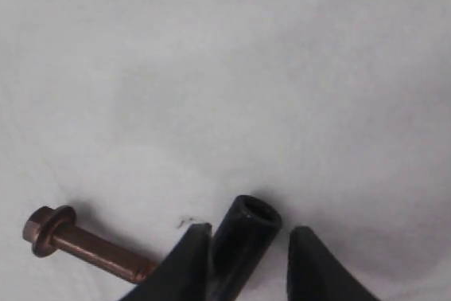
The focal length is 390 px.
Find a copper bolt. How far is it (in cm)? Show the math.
Pixel: (50, 229)
Edge pixels: (26, 223), (141, 255)
Size in the image = √((141 - 26)² + (255 - 223)²) = 119 px
Real size ≈ 4.3 cm
Distance from the camera = focal length · real size / size in the image = 390 · 4.3 / 119 = 14.1 cm
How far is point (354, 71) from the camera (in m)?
0.12
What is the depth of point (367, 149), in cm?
12.4
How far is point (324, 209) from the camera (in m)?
0.13
